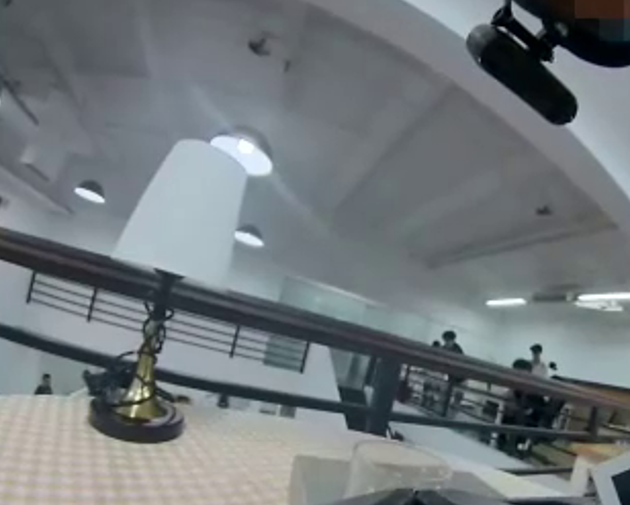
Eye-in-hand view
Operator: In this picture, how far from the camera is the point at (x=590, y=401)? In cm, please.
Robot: approx. 89.1 centimetres
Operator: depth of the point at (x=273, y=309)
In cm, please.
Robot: approx. 73.6 centimetres
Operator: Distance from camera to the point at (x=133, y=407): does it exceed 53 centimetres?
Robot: no
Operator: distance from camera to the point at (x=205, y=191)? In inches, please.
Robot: approx. 16.2 inches
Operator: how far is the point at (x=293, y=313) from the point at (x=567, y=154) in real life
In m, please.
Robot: approx. 1.475 metres
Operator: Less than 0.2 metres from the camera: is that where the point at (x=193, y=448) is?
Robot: no
